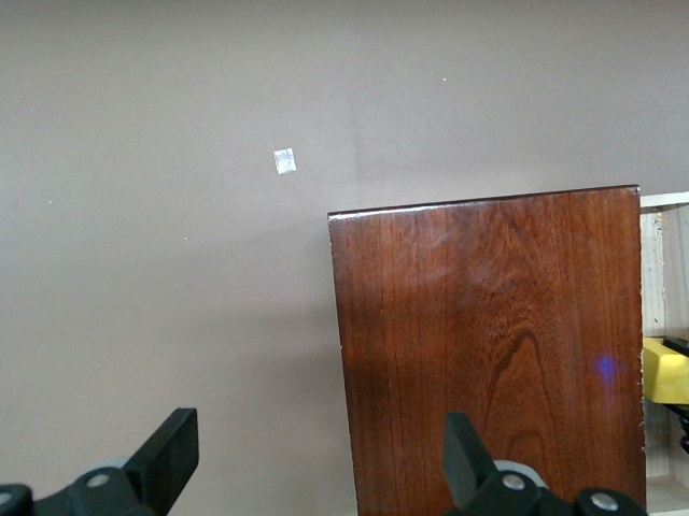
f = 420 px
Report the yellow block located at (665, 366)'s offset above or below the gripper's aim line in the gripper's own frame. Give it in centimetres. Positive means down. 5.5
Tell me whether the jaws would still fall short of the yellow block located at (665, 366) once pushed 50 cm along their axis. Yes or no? no
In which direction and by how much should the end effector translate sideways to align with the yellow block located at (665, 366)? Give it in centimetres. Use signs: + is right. 30.9
